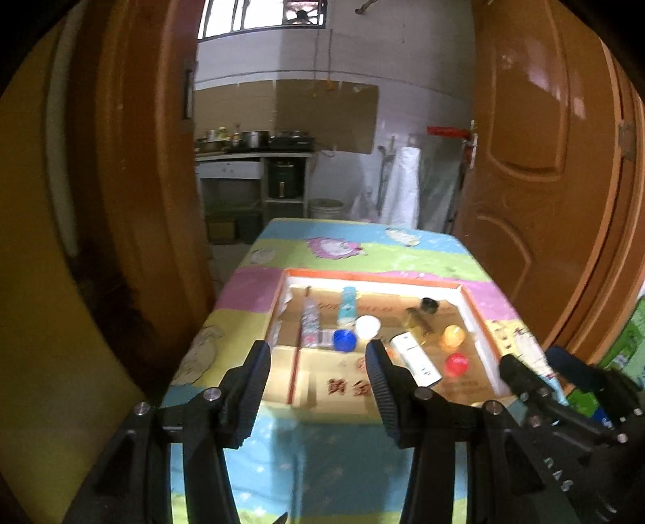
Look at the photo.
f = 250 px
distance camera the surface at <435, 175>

~1507 millimeters.

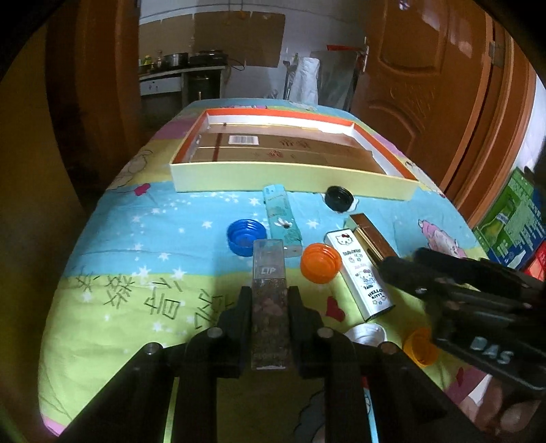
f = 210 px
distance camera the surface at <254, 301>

~105 millimeters.

